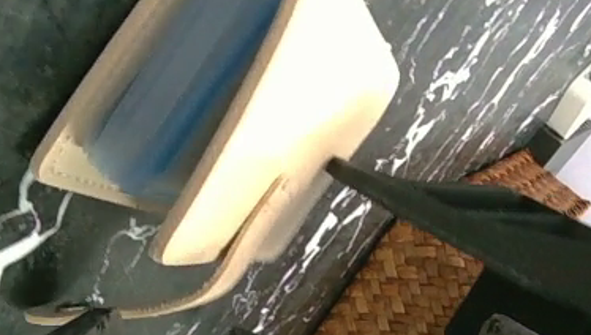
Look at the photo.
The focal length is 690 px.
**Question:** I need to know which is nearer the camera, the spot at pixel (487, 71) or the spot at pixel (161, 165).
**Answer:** spot at pixel (161, 165)

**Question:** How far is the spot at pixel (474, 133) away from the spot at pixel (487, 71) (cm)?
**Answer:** 8.3

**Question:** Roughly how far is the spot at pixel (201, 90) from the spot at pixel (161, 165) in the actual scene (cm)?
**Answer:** 2.0

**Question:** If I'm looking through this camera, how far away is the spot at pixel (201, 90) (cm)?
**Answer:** 14.4

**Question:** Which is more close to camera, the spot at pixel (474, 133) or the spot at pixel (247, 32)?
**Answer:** spot at pixel (247, 32)

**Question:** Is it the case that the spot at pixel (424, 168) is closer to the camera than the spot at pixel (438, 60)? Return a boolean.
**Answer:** False

